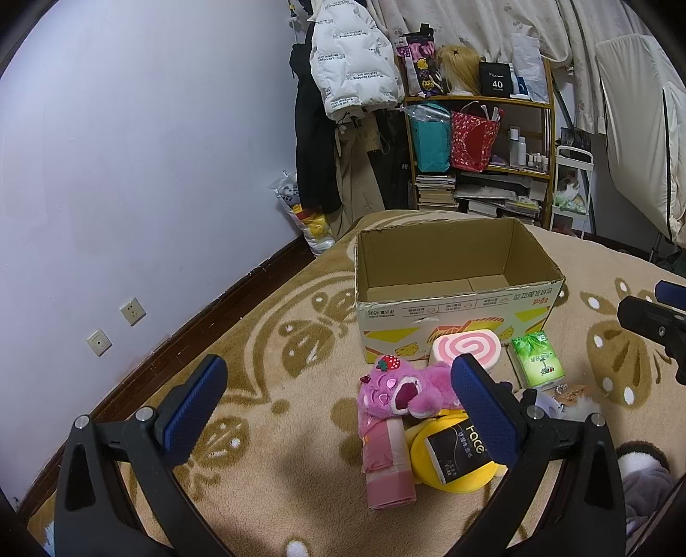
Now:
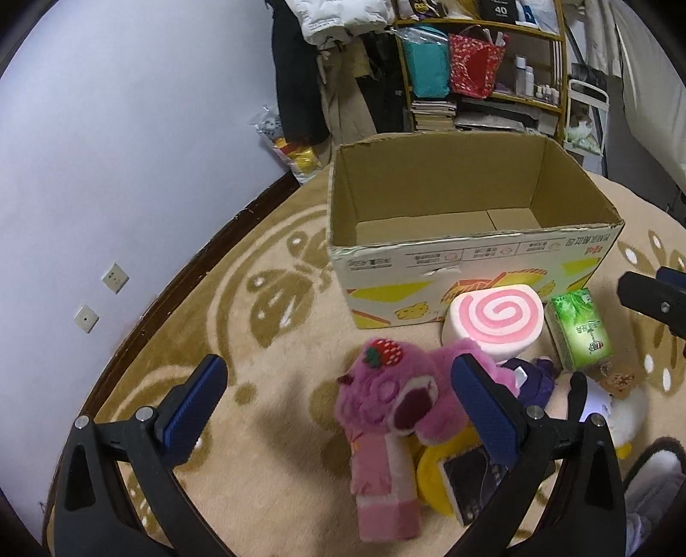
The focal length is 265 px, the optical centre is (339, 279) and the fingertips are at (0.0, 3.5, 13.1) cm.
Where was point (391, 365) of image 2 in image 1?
[394, 369]
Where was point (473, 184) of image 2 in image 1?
[456, 259]
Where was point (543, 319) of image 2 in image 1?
[501, 353]
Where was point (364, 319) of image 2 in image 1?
[373, 355]
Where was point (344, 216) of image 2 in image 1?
[362, 283]
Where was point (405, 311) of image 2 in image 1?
[402, 349]
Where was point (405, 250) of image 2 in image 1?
[403, 305]
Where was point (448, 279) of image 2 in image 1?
[431, 325]
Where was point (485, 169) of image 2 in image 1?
[466, 248]
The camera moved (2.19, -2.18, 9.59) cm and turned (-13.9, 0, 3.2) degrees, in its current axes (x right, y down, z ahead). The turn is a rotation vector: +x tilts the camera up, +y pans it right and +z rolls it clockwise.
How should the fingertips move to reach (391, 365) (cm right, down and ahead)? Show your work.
Same point in image 1: (394, 369)
Lens distortion: small
With the camera's turn undone = (394, 369) rotated by (13.9, 0, -3.2) degrees = (394, 299)
Shift in y = 299 - 365 = -66 px
Pixels from centre = 299 - 279 = 20 px
Depth = (focal length * move down - pixels from centre * move ahead) / shift = (265 * (-2.18) - 20 * 9.59) / (-66) = (-577.7 - 191.8) / (-66) = -769.5 / (-66) = 11.7 cm
Right of the camera: about 2.4 cm
Down from the camera: about 4.0 cm
Offset = (right, down, depth) - fingertips = (2.4, 4.0, 11.7) - (0.0, 3.5, 13.1) = (2.4, 0.5, -1.4) cm
Is that point where the fingertips would close? maybe
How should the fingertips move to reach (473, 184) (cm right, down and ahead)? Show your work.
Same point in image 1: (456, 259)
Lens distortion: too large to triangulate
Depth: about 25.9 cm
Right of the camera: about 15.2 cm
Down from the camera: about -10.8 cm
Offset = (right, down, depth) - fingertips = (15.2, -10.8, 25.9) - (0.0, 3.5, 13.1) = (15.2, -14.3, 12.8) cm
Is that point where the fingertips would close? no
